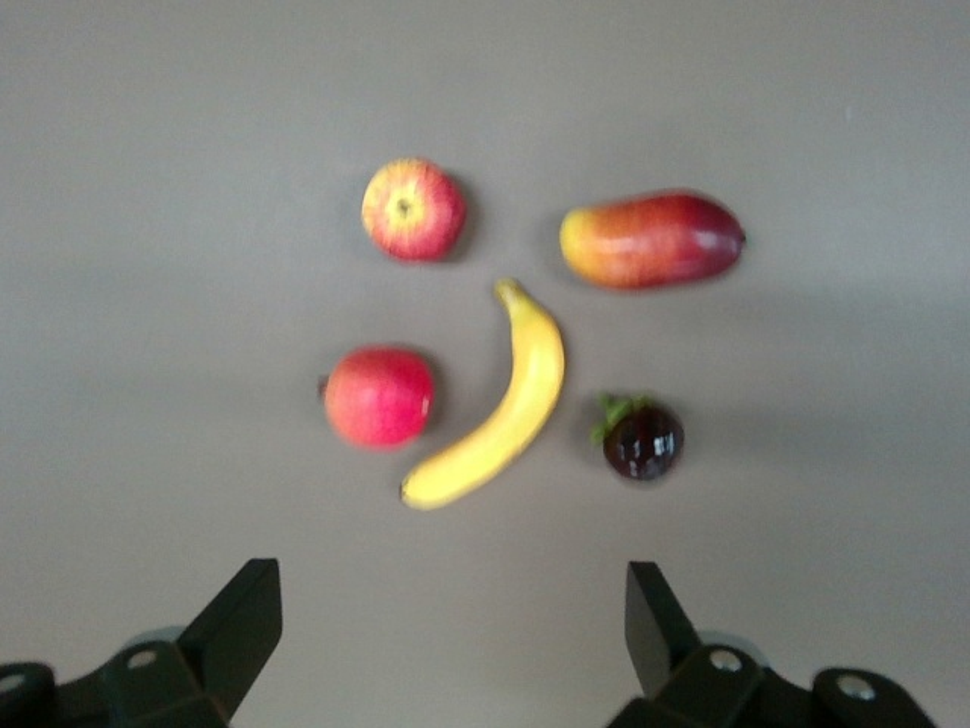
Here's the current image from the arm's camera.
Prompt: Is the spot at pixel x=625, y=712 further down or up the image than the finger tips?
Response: down

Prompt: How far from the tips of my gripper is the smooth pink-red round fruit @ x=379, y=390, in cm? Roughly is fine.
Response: approximately 26 cm

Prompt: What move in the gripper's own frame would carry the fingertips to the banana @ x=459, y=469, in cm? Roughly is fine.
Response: left 1 cm, down 4 cm and forward 28 cm

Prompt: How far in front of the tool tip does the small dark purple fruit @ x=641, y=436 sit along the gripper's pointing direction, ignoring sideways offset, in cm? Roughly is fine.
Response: approximately 25 cm

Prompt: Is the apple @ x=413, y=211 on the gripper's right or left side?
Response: left

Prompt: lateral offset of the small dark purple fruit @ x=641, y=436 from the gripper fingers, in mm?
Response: right 117 mm

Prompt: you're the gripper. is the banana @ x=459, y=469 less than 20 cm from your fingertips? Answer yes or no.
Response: no

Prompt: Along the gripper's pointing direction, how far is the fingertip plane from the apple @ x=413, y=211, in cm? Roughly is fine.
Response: approximately 24 cm

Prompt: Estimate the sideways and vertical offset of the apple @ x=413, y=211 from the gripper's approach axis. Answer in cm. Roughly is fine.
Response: left 4 cm and up 15 cm

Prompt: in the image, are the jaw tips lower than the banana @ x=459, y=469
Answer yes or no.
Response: yes

